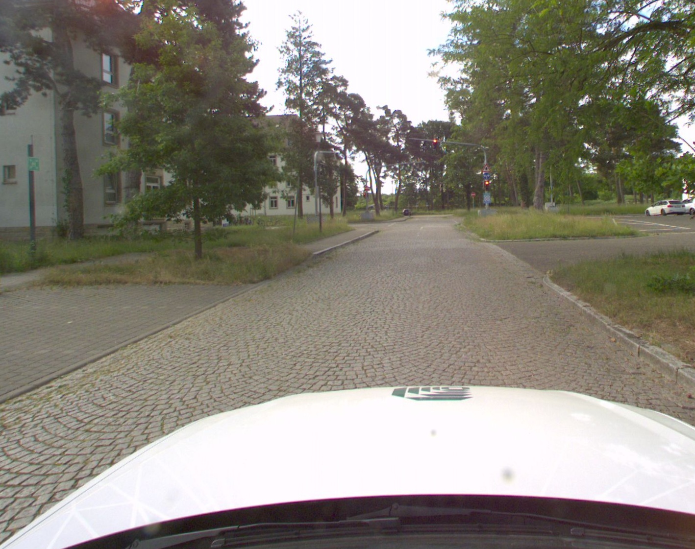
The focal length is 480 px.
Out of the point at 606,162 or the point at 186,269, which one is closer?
the point at 186,269

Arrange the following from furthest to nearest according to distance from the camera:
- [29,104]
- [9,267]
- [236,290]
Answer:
[29,104] → [9,267] → [236,290]

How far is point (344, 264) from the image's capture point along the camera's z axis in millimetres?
13456

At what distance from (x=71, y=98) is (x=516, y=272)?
55.3ft

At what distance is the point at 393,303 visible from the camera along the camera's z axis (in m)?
7.50

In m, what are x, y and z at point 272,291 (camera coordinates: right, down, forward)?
(-1.38, 0.29, 9.97)

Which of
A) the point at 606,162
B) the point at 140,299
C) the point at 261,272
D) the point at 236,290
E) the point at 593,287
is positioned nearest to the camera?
the point at 593,287

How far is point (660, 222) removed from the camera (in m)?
24.2

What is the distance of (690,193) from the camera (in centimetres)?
481

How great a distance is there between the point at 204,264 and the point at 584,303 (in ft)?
33.1

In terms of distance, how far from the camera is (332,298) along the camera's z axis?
330 inches

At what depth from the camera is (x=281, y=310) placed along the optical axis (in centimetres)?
778

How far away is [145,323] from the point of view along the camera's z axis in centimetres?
789

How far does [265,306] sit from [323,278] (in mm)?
3195

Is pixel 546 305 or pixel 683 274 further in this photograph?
pixel 546 305

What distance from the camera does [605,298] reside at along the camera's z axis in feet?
20.7

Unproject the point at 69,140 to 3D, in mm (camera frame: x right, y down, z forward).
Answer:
(-11937, -5944, 22574)

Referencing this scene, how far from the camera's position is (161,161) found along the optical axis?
1490cm

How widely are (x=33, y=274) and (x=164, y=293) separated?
5.92 m

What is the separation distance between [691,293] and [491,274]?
468 centimetres

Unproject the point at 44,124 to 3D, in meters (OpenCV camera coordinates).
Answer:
(-14.76, -7.53, 25.70)

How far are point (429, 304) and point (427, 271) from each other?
3.73m
